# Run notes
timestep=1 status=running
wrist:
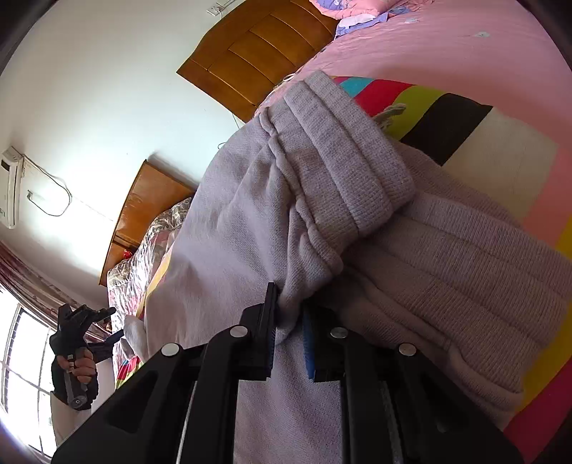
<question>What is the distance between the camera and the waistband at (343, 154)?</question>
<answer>10.4 cm.</answer>
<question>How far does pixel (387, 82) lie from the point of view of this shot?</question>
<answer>17.3 cm.</answer>
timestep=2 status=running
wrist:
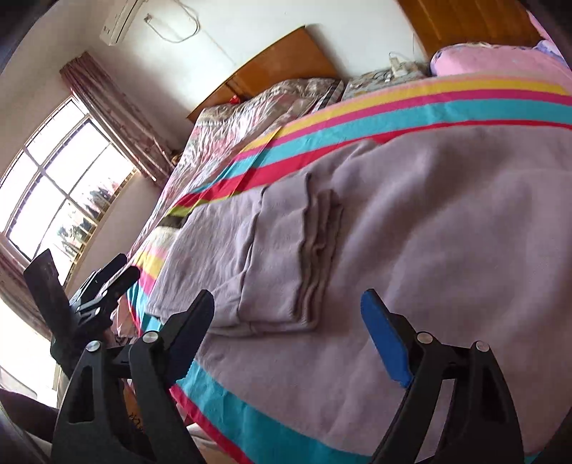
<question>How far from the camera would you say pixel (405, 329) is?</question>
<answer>7.4 cm.</answer>
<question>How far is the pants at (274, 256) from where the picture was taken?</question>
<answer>19.5 cm.</answer>
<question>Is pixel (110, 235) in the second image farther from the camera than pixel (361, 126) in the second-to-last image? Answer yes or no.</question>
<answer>Yes.</answer>
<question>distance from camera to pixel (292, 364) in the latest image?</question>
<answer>15.4 cm.</answer>
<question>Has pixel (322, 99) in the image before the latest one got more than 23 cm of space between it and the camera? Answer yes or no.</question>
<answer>No.</answer>
